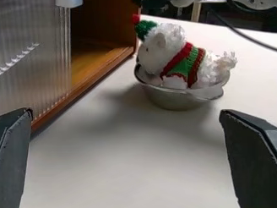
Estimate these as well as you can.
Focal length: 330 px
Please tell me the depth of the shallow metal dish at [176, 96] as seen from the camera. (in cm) approx. 40.1 cm
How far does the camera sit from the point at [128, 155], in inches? approx. 13.2 in
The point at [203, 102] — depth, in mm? approx. 430 mm
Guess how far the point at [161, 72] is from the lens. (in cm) approx. 43.1 cm
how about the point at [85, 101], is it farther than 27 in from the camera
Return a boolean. false
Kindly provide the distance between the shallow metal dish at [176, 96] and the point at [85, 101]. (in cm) approx. 11.7 cm
